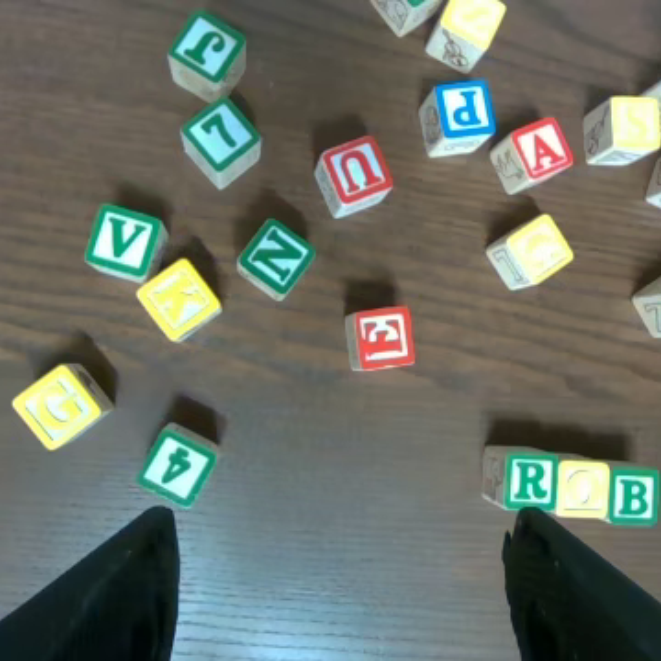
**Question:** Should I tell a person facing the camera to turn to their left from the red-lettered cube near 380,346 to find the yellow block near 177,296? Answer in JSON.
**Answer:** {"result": "no"}

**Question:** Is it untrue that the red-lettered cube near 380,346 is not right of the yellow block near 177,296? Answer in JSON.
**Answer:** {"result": "yes"}

